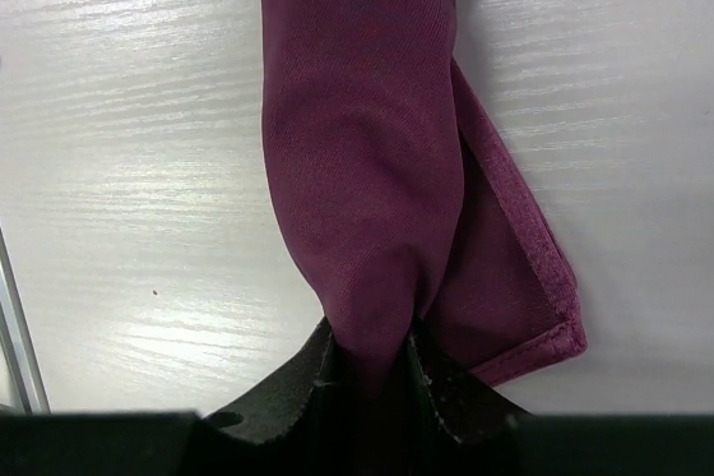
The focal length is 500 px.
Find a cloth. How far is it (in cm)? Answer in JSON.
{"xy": [411, 220], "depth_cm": 11.2}
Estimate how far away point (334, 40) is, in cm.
10.8
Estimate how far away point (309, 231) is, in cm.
11.9
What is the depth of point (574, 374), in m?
0.13
